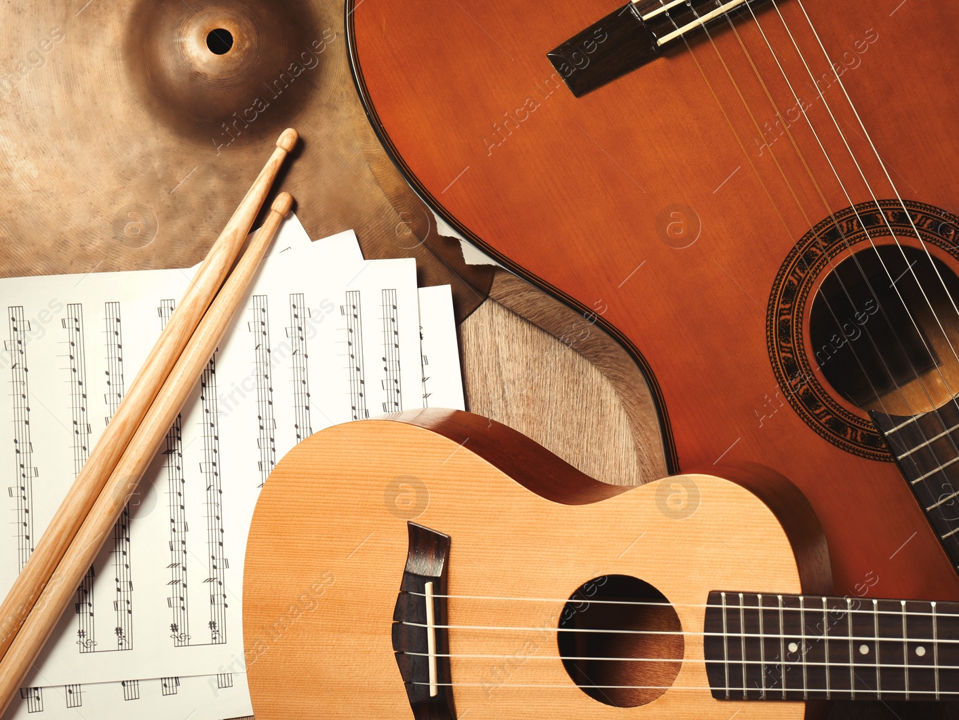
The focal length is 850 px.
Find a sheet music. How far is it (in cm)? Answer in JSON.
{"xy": [439, 349], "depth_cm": 47.0}
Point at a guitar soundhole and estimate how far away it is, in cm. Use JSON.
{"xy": [894, 331], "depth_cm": 42.3}
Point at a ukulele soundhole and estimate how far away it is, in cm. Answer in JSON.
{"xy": [621, 640], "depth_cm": 40.0}
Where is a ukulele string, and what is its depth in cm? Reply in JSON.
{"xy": [742, 607], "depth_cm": 34.5}
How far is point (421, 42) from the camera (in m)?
0.41
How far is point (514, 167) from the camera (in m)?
0.41
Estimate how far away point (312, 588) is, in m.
0.38
